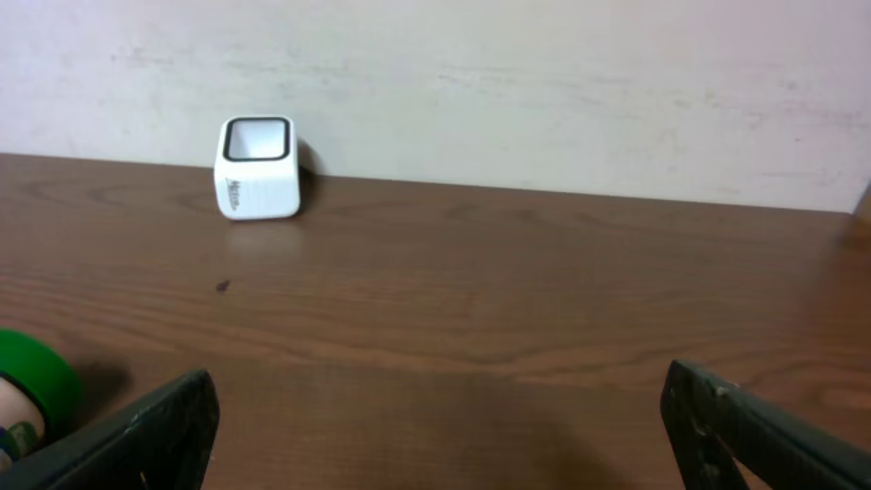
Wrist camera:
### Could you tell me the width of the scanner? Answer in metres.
0.090 metres wide.

